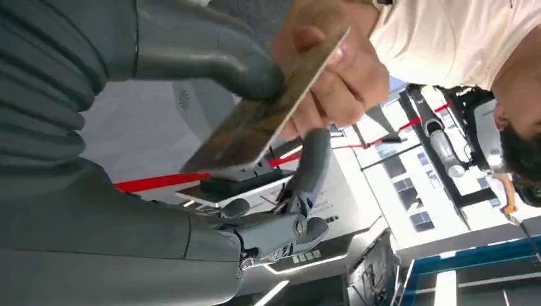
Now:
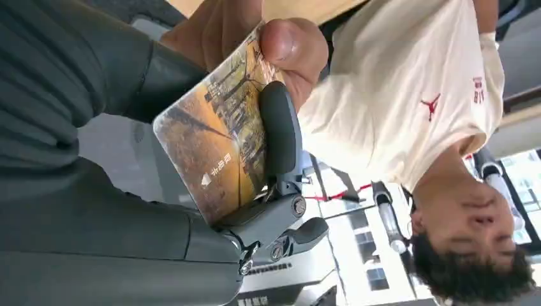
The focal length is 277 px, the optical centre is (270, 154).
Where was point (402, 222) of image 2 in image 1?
[457, 147]
